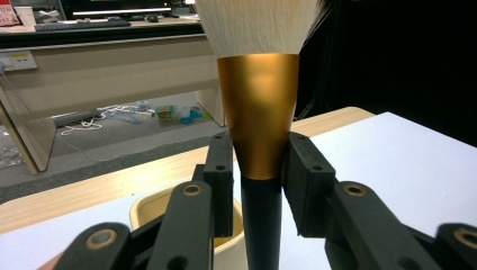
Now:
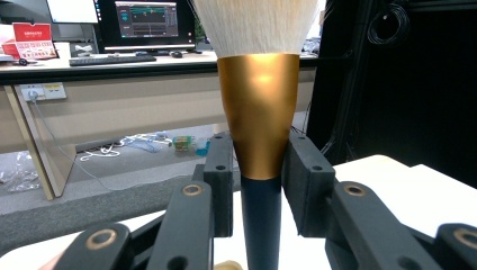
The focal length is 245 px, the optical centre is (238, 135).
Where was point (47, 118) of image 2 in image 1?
[19, 90]
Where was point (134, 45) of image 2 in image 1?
[105, 10]
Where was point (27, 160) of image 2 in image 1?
[4, 137]
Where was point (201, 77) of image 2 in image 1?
[180, 42]
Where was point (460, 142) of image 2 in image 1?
[427, 95]
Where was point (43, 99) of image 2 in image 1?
[11, 70]
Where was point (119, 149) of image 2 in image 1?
[101, 121]
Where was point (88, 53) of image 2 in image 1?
[55, 19]
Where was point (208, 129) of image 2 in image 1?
[191, 98]
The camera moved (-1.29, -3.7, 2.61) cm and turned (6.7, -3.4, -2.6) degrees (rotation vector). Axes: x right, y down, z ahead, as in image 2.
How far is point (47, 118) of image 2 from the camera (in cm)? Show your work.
In image 1: (19, 90)
Lens distortion: small
With the camera's turn undone = (19, 90) rotated by (-6.7, 3.4, 2.6) degrees = (48, 112)
Parallax in y = 112 − 118 = -6 px, too small to triangulate
Estimated depth ≈ 123.3 cm
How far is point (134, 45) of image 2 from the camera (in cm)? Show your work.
In image 1: (105, 10)
Lens distortion: small
With the camera's turn undone = (105, 10) rotated by (-6.7, 3.4, 2.6) degrees = (134, 42)
Parallax in y = 42 − 45 = -3 px, too small to triangulate
Estimated depth ≈ 161.3 cm
